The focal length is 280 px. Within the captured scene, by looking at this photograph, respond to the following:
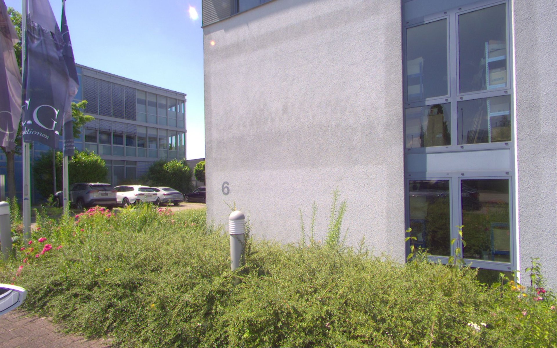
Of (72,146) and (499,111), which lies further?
(72,146)

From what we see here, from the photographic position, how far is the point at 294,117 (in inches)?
291

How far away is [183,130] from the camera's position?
111 feet

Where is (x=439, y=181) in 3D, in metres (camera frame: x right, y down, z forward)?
(3.34, 0.05, 5.95)

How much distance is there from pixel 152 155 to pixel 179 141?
3.53 meters

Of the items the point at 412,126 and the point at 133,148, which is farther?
the point at 133,148

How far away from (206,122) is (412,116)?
583 centimetres

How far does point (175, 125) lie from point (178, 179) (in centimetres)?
789

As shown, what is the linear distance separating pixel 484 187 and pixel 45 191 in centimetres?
2605

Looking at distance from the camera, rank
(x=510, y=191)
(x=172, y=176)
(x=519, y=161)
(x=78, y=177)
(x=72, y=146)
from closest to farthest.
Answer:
(x=519, y=161)
(x=510, y=191)
(x=72, y=146)
(x=78, y=177)
(x=172, y=176)

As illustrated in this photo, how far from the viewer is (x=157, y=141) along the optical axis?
120 ft

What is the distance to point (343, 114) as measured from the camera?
674 cm

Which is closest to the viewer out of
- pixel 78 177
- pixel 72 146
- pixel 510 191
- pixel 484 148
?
pixel 484 148

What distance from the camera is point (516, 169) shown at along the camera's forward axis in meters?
5.28

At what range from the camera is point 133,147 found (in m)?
29.3

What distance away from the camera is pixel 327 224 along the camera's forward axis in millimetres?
6951

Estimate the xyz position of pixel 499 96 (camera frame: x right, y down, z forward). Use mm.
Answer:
(4197, -1513, 5426)

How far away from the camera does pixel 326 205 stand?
6.97 meters

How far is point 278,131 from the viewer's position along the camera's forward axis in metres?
7.63

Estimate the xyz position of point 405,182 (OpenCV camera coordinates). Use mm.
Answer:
(2719, 69, 6132)

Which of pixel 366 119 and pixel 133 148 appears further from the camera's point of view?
pixel 133 148

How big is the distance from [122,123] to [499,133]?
30549 mm

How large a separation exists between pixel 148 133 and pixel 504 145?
3137 cm
